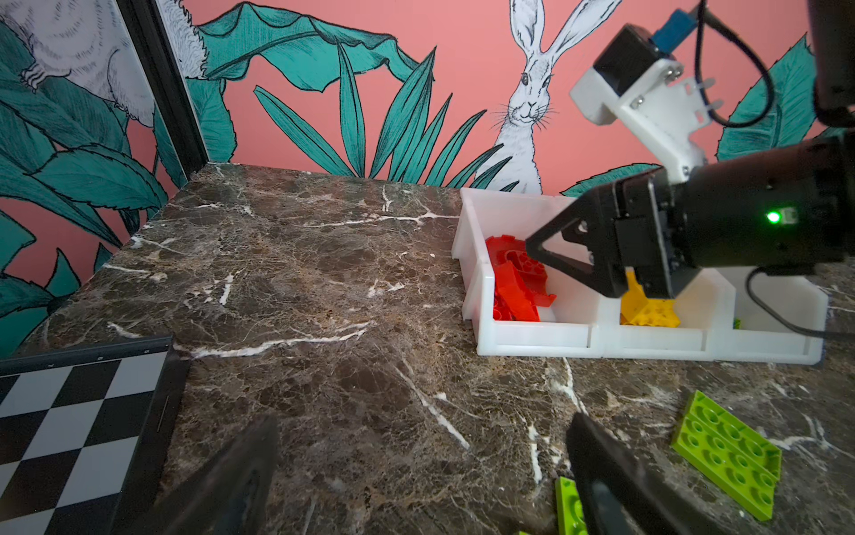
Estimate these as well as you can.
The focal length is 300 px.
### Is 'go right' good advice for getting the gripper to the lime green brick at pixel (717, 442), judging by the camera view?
yes

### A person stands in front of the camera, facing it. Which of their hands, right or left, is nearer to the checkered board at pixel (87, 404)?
right

